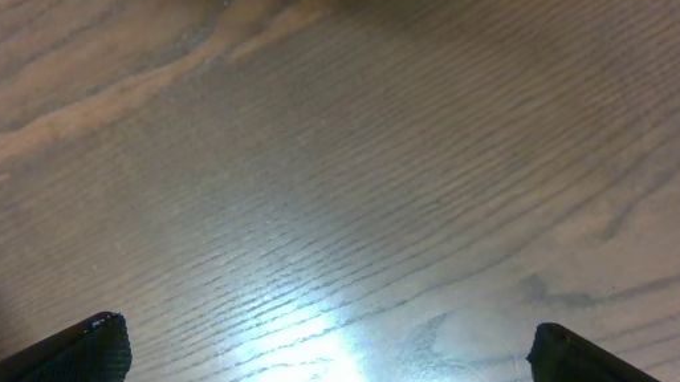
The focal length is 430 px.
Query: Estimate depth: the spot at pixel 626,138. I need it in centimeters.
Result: about 23.7 cm
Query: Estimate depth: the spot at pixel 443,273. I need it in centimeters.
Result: about 24.8 cm
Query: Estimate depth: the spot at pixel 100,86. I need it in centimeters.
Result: about 22.7 cm
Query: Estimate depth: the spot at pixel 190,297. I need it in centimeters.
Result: about 24.8 cm
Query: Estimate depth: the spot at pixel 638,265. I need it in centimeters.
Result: about 24.9 cm
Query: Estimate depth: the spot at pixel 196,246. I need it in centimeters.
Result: about 24.3 cm
